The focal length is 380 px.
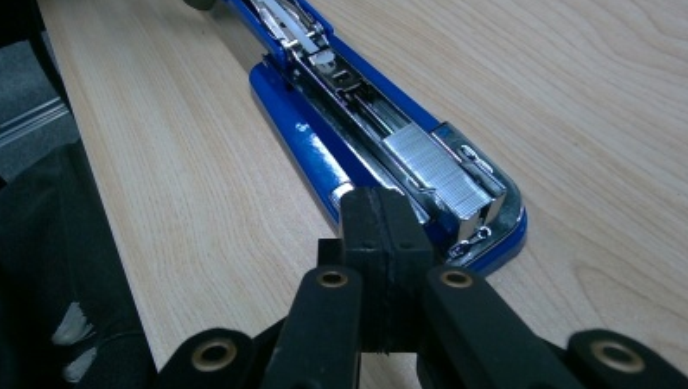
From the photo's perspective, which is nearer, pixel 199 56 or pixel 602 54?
pixel 602 54

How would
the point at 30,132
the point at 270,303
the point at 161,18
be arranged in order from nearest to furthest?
the point at 270,303 → the point at 161,18 → the point at 30,132

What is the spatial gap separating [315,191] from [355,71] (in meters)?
0.05

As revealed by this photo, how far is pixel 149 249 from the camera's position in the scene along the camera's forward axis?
0.477ft

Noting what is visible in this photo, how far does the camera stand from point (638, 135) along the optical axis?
146 millimetres

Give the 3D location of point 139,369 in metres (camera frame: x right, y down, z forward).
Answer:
(-0.103, 0.088, 0.186)

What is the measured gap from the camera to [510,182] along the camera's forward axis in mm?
124

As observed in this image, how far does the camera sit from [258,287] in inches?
5.21

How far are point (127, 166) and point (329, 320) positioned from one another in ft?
0.49

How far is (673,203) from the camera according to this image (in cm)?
13.1

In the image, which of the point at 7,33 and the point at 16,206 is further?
the point at 7,33

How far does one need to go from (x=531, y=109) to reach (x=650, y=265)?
72mm

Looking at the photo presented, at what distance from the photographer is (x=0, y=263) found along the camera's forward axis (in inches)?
8.83

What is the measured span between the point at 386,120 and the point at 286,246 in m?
0.06

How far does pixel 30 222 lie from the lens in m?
0.24

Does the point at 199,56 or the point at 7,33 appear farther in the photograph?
the point at 7,33

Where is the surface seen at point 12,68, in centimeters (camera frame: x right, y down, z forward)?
(-117.7, -44.9, 130.6)

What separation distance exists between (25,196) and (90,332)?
124 millimetres

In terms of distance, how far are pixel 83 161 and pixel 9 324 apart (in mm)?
120

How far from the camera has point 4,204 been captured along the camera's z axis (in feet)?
0.85

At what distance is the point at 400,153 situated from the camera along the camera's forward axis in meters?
0.12

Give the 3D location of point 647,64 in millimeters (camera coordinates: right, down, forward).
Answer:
(131, -56, 163)

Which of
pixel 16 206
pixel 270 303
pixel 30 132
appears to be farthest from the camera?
pixel 30 132
